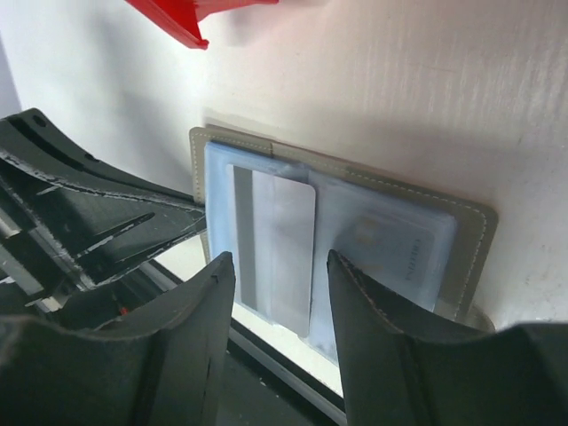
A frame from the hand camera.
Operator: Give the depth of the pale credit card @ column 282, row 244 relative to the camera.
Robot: The depth is 18.0 centimeters.
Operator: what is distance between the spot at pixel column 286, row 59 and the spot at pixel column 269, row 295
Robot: My estimate is 12.6 centimeters.
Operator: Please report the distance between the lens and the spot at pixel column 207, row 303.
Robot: It's roughly 9.5 centimeters from the lens.
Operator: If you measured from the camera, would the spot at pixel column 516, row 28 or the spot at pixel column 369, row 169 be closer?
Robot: I'd say the spot at pixel column 516, row 28.
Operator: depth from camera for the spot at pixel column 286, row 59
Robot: 15.7 centimeters.
